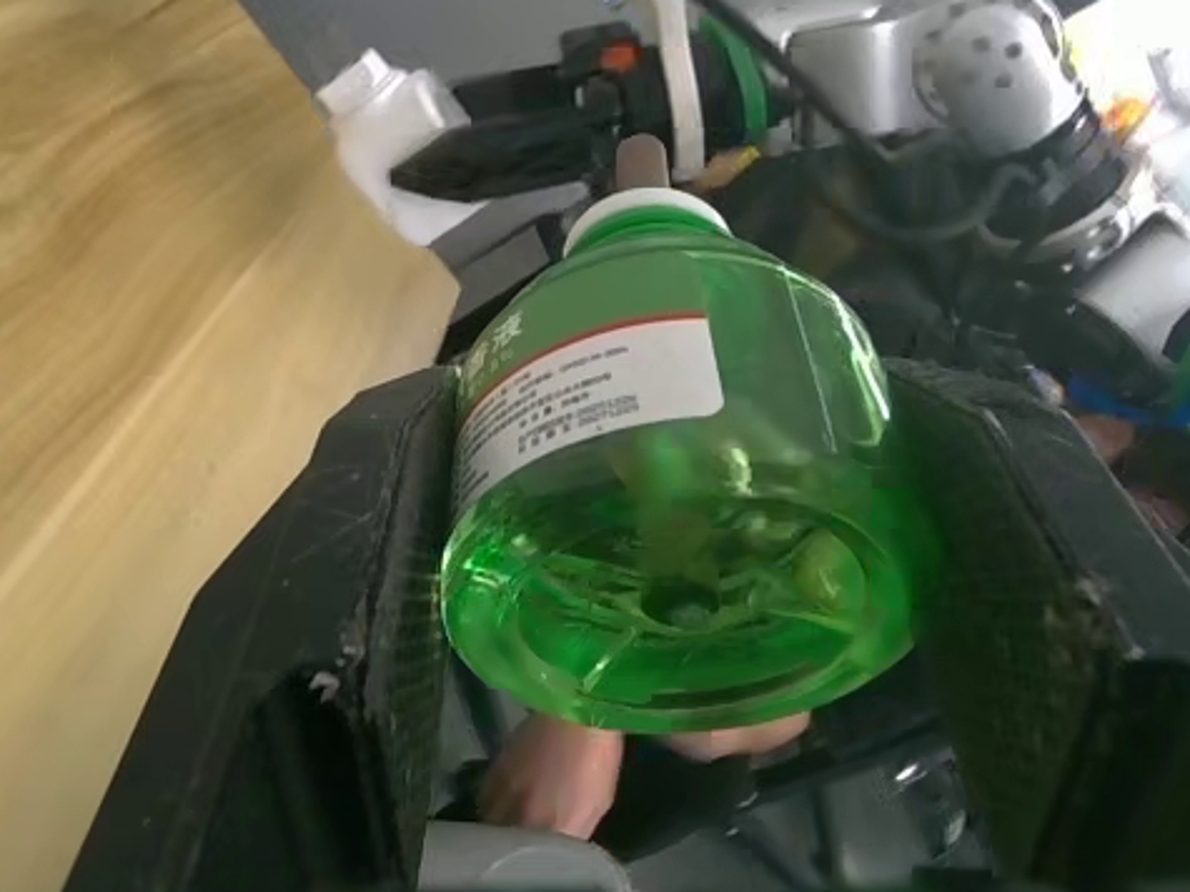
<question>Planning a pinch grasp on the green bottle: how wide is it, in centimetres?</question>
<answer>Roughly 3.4 cm.</answer>
<question>Work out how long the green bottle is. Report lengths in centimetres.</question>
<answer>Probably 5.8 cm.</answer>
